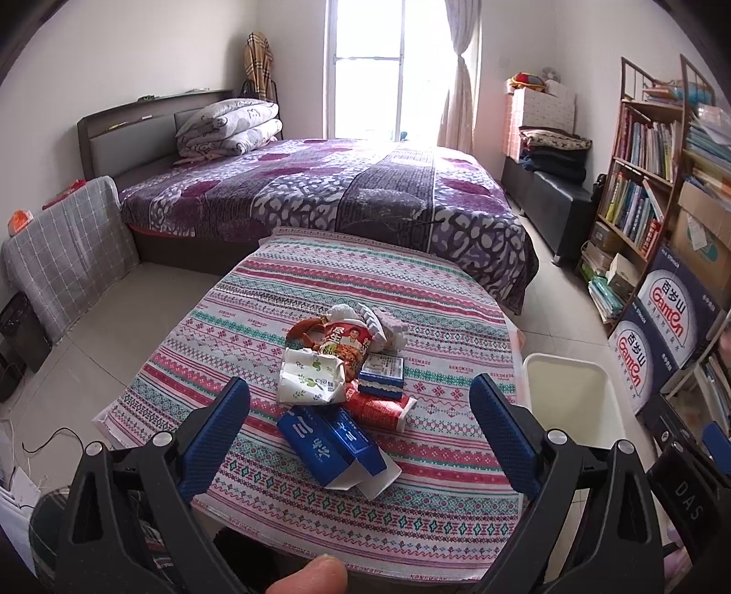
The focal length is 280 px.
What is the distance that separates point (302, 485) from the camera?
0.895 ft

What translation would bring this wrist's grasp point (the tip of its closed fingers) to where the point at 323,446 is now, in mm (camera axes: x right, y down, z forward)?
(-41, 125, 152)

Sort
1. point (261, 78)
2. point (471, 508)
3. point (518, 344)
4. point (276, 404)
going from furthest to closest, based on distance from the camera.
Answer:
point (261, 78), point (518, 344), point (276, 404), point (471, 508)

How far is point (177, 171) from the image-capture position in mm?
1320

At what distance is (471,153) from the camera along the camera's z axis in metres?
2.158

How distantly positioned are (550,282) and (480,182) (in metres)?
0.572

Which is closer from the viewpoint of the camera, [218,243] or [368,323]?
[368,323]

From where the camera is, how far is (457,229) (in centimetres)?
69.6

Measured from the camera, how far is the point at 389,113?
89.25 inches

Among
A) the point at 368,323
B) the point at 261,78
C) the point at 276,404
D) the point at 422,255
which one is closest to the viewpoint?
the point at 276,404

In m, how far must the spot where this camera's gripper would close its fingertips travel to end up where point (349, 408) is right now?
0.220

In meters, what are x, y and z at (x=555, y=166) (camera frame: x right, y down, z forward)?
(1.320, -0.917, 1.393)

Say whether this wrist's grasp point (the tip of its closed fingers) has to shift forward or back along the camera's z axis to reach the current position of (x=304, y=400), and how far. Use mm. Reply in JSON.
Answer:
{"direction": "forward", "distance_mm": 157}

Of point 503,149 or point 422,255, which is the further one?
point 503,149

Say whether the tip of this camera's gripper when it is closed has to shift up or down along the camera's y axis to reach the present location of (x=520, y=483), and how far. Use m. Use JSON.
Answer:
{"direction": "down", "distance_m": 0.022}

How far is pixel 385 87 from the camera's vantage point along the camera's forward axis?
2105mm

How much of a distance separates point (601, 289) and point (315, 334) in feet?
3.805

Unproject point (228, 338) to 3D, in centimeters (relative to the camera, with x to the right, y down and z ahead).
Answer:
(-22.7, 6.2, 44.5)

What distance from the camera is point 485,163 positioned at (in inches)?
87.76

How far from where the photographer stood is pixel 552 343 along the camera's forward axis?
806 mm

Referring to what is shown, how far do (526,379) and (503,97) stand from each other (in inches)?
102.55

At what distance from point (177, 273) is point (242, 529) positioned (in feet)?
3.785

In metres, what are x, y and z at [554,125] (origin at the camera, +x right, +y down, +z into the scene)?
(1.465, -1.335, 1.420)

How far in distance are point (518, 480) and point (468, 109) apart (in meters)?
2.727

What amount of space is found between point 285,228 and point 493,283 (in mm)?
597

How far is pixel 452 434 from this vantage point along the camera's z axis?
327 mm

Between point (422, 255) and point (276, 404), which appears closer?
point (276, 404)
